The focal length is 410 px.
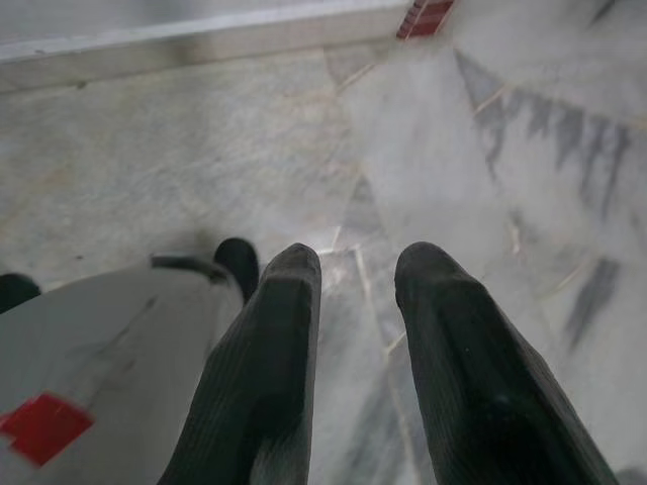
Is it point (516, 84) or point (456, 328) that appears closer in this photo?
point (456, 328)

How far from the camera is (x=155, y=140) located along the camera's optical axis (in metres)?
0.621

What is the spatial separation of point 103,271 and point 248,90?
349mm

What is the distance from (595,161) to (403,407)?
0.538 metres

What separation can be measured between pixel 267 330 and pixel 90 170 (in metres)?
0.650

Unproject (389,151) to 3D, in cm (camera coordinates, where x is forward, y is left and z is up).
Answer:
(66.5, -10.8, 13.8)

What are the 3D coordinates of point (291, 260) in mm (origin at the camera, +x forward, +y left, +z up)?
(85, 6, -5)

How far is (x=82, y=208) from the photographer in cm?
60.8

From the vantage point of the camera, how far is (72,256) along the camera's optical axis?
605mm

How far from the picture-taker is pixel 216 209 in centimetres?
63.1

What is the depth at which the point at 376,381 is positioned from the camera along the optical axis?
2.131ft

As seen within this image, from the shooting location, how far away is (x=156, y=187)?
2.037 ft

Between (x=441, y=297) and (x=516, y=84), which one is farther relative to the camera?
(x=516, y=84)

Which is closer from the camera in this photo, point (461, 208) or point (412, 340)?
point (412, 340)

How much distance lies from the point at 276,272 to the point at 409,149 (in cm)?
62.7

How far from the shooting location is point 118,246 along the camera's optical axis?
612 millimetres

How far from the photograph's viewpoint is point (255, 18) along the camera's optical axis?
56.3cm

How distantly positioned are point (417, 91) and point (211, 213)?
1.260 ft

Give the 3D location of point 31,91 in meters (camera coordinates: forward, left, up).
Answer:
(0.599, 0.423, 0.211)

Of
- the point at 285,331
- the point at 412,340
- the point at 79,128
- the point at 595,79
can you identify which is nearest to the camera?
the point at 285,331

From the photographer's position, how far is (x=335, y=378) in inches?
25.29

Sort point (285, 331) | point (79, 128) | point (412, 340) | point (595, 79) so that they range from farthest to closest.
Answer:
point (595, 79)
point (79, 128)
point (412, 340)
point (285, 331)

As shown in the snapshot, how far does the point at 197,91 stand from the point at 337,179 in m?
0.251
